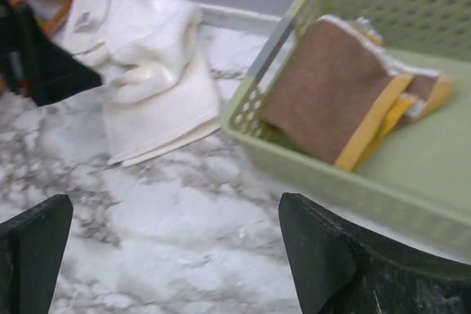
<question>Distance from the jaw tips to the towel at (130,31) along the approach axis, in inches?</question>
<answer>14.7 inches</answer>
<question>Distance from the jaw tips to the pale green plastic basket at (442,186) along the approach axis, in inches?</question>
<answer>3.7 inches</answer>
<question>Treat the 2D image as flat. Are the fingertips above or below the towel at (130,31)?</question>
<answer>below</answer>
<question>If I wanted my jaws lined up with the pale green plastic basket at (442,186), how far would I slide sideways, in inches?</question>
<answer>9.1 inches to the right</answer>
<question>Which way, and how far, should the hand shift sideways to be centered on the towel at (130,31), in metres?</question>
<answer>0.076 metres to the left</answer>
